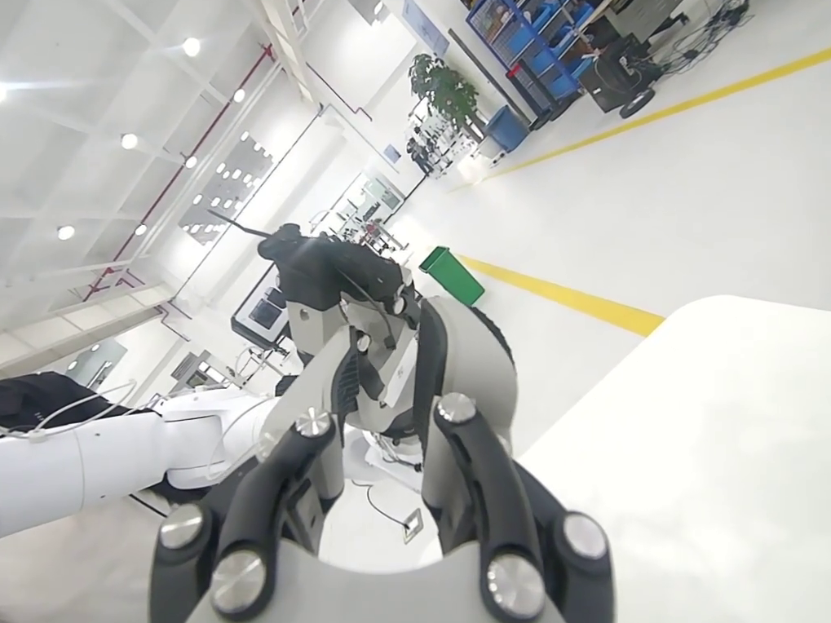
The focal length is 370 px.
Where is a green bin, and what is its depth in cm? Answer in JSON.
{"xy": [441, 264], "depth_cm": 272.3}
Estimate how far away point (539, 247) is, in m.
2.698
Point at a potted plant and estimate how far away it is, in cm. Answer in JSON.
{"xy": [441, 85], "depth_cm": 574.3}
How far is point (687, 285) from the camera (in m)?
1.426
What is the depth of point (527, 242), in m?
2.932
